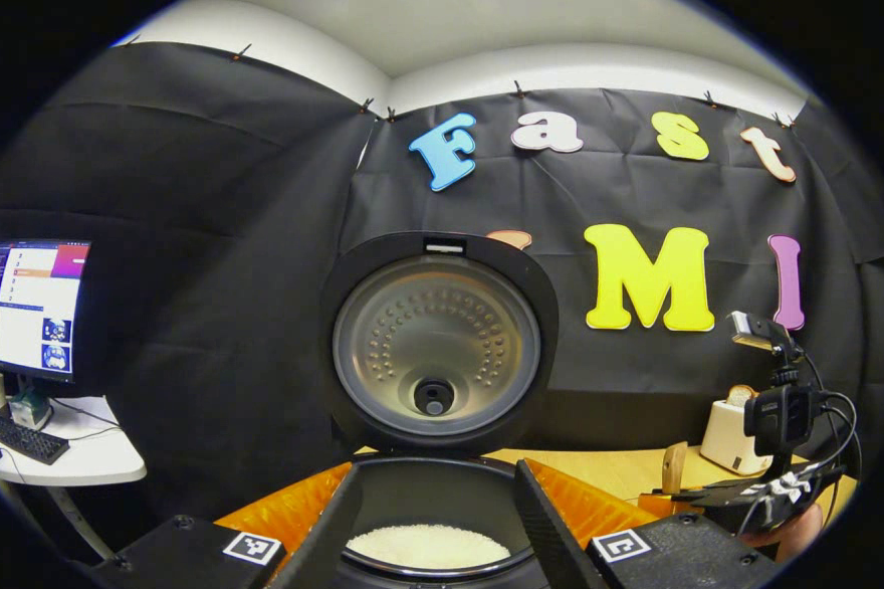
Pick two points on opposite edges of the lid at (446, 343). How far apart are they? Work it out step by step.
Real size: about 21.9 cm
Endpoints: (320, 340), (554, 346)
Apparent size = sqrt((554 - 320)^2 + (346 - 340)^2) = 234 px
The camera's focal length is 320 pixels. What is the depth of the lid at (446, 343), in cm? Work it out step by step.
Depth = focal length * real size / apparent size = 320 * 21.9 / 234 = 29.9 cm
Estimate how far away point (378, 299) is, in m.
0.28
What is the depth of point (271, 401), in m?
0.82
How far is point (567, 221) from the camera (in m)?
0.74
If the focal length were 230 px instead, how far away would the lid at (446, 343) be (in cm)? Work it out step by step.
Depth = focal length * real size / apparent size = 230 * 21.9 / 234 = 21.5 cm
